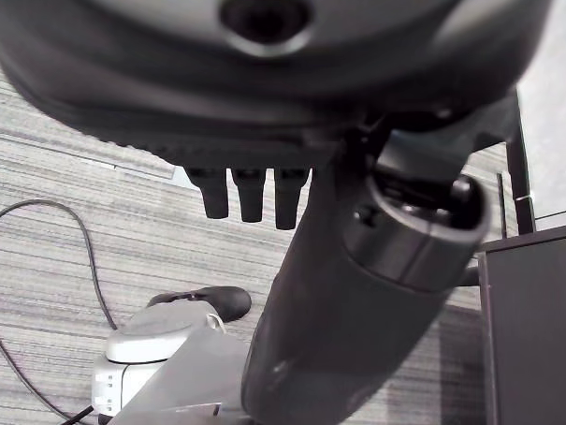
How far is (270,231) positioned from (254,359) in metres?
0.54

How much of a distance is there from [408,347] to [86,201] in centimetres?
64.8

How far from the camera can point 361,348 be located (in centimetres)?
7.0

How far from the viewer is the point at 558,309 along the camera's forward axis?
1.123ft

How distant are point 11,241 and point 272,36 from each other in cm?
68.3

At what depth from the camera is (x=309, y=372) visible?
8.4 centimetres

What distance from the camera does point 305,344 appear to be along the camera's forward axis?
79mm

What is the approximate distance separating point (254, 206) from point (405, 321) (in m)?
0.10

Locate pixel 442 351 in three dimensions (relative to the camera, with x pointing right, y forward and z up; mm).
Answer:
(398, 680, -347)

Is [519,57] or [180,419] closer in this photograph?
[519,57]

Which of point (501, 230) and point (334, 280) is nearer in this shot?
point (334, 280)

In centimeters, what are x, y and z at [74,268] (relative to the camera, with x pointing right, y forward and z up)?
(-39.3, 52.0, -10.6)

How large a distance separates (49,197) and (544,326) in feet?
2.73

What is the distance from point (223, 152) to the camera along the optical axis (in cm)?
6.6

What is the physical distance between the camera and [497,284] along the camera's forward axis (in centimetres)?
42.5

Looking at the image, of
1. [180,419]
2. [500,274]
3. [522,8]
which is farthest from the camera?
[500,274]

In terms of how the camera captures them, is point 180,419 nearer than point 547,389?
Yes

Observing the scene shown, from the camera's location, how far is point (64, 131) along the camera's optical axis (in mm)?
581

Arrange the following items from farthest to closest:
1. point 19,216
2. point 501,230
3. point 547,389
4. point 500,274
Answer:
point 501,230 > point 19,216 > point 500,274 > point 547,389

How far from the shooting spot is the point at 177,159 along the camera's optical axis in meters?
0.07

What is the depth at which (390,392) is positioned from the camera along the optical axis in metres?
0.61

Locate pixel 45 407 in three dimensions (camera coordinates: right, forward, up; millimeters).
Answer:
(-405, 450, -332)

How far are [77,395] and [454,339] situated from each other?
83.0 centimetres
